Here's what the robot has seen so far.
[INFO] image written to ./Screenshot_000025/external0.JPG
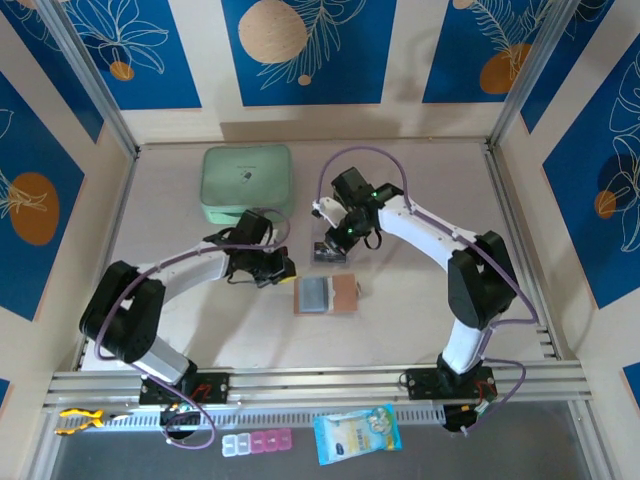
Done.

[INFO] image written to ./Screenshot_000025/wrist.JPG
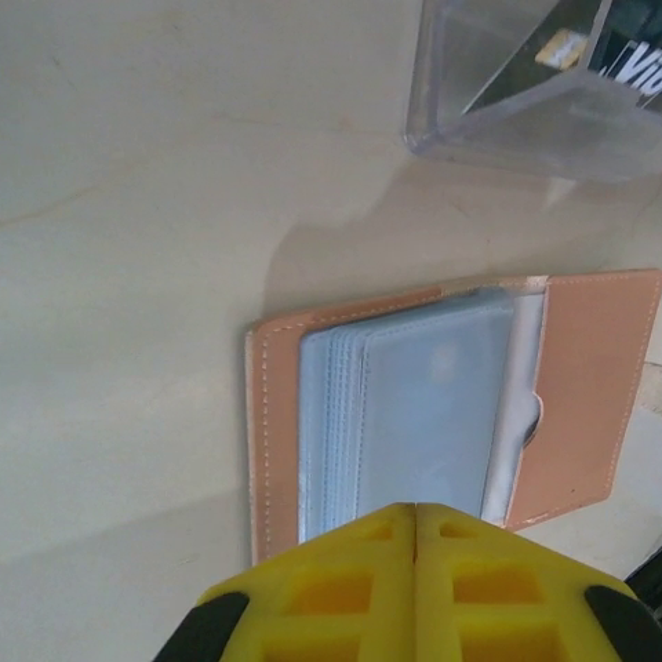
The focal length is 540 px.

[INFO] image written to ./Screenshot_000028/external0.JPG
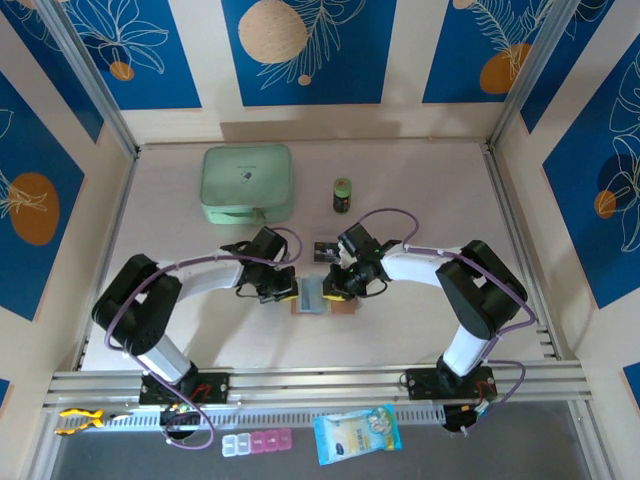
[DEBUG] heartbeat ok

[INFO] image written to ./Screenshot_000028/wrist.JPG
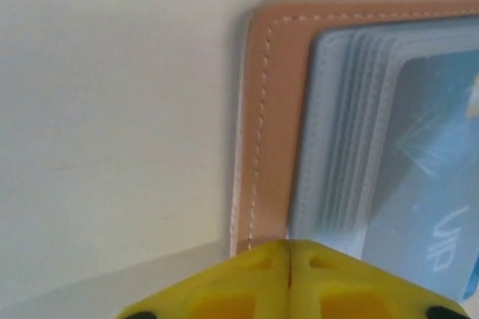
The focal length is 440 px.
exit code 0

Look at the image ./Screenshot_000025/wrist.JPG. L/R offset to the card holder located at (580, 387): Right 6.2 cm
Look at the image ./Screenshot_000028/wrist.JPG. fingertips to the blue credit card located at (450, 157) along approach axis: 1.3 cm
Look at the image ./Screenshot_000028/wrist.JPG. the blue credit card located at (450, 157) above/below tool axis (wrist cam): Up 1.8 cm
